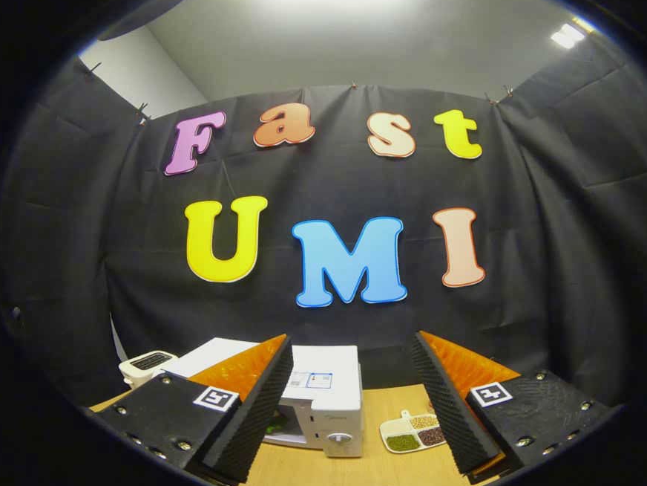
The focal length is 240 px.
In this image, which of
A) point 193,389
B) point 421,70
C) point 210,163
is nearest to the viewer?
point 193,389

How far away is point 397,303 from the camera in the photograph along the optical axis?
715mm

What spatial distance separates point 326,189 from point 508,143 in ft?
2.662

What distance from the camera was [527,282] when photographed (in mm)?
617

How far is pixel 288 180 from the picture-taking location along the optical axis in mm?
761

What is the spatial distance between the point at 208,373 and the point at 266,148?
32.39 inches

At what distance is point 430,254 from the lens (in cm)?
72.6

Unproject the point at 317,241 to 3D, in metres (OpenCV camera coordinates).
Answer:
(-0.020, -0.007, 0.749)

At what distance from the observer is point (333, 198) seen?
0.759 m

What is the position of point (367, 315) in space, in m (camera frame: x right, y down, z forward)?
(0.137, 0.263, 0.716)

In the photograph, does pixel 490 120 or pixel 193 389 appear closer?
pixel 193 389

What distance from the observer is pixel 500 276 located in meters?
0.670

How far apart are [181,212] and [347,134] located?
682 mm

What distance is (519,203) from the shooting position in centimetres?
66.0

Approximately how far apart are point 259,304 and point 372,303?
1.192 feet

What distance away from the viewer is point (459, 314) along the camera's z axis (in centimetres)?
68.0

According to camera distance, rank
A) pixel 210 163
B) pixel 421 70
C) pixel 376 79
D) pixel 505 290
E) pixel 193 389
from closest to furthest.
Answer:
pixel 193 389
pixel 505 290
pixel 210 163
pixel 421 70
pixel 376 79

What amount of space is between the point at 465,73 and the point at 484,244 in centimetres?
173.1

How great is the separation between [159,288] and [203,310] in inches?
7.94

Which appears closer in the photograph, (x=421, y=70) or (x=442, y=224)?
(x=442, y=224)

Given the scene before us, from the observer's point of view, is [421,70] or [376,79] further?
[376,79]

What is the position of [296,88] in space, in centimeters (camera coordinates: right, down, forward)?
(-13.6, -73.8, 80.1)

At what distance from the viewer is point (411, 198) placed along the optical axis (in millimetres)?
749
